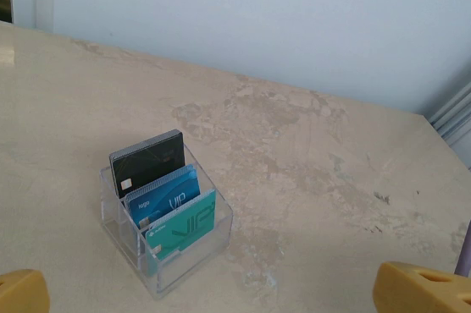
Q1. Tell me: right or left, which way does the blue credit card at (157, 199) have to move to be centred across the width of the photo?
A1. right

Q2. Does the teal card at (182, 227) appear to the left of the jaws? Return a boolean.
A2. True

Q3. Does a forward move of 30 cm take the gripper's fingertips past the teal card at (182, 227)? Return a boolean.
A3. True

